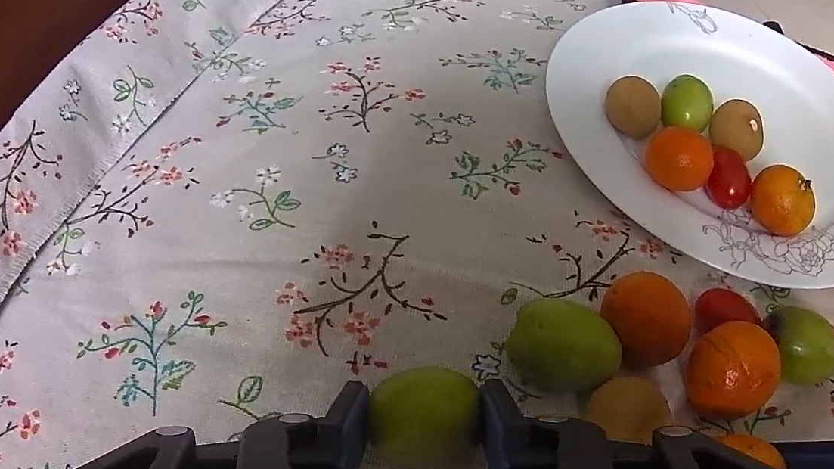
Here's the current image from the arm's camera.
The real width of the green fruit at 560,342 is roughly 3.6 centimetres.
